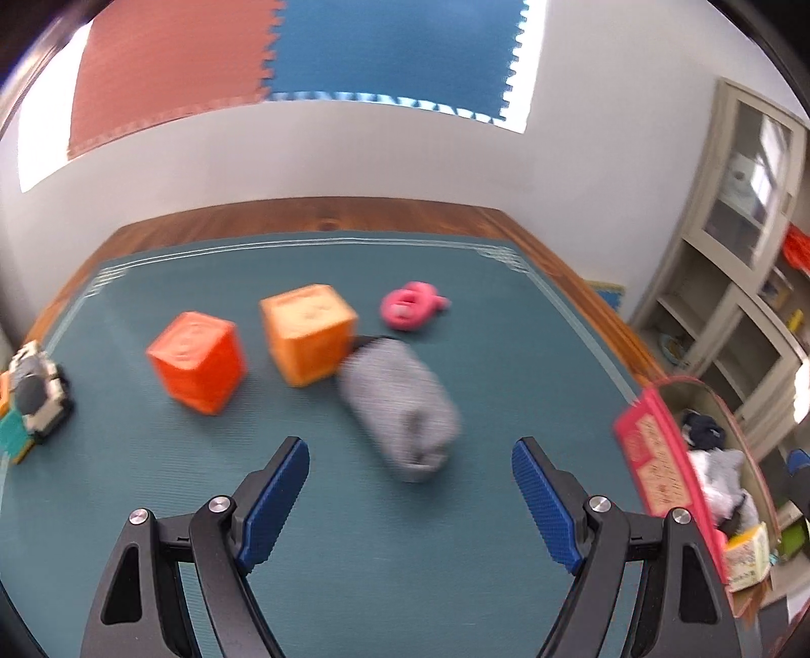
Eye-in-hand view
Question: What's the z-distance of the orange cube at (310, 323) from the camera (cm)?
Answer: About 22 cm from the camera.

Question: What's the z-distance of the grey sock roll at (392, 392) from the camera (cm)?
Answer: About 20 cm from the camera.

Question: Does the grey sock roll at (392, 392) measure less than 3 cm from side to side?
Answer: No.

